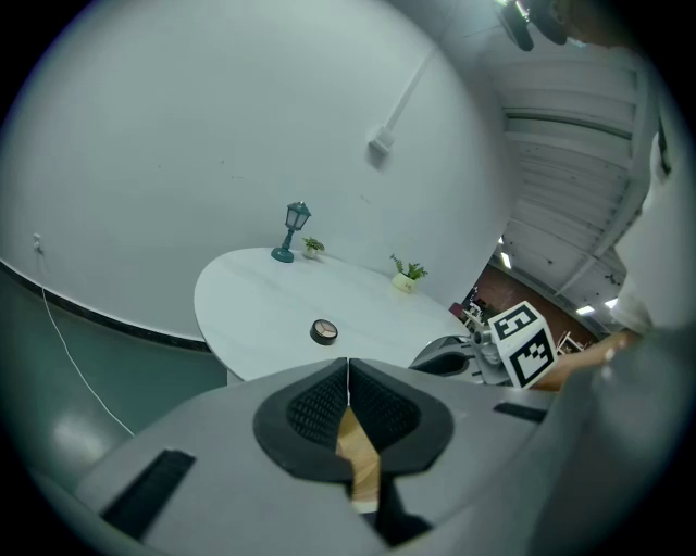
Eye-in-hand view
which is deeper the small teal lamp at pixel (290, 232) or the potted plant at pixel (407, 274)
the potted plant
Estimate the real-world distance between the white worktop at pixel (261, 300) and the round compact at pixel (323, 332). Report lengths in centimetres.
13.9 centimeters
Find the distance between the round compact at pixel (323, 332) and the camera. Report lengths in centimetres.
27.6 centimeters
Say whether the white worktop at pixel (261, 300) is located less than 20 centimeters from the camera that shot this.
no
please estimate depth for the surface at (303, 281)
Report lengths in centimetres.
45.2 centimeters
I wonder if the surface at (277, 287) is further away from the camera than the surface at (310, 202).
no
